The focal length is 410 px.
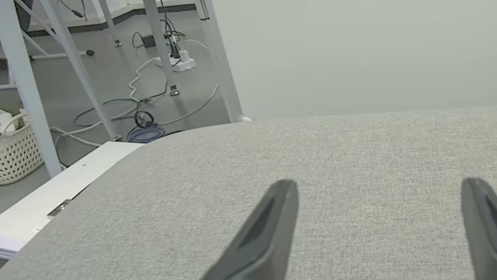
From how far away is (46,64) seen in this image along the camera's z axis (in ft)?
9.081

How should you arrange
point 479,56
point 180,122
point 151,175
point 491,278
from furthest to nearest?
point 180,122 > point 479,56 > point 151,175 > point 491,278

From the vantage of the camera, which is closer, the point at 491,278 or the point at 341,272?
the point at 491,278

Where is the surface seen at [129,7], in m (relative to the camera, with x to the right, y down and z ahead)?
(-0.781, -0.904, 3.162)

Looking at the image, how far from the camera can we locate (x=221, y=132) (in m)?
0.514

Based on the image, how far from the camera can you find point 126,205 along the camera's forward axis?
1.347 ft

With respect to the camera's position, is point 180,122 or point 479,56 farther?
point 180,122

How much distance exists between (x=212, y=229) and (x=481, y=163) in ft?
0.738

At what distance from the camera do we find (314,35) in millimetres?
687

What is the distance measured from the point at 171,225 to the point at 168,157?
5.53 inches

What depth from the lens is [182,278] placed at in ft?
0.976

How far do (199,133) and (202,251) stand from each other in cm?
24.1

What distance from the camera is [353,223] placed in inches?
11.35

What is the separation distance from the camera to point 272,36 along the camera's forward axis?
28.15 inches

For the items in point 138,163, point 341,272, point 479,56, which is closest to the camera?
point 341,272

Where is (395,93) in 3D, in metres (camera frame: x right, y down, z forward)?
(0.252, -0.082, 0.685)

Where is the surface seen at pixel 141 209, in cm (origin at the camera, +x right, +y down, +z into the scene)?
(-9.0, 6.2, 39.4)

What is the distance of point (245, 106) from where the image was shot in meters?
0.812

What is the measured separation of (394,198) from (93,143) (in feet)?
4.504

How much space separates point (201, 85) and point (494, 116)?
157.4 centimetres

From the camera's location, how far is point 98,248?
0.363m

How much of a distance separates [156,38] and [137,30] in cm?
130.6

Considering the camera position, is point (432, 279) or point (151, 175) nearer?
point (432, 279)
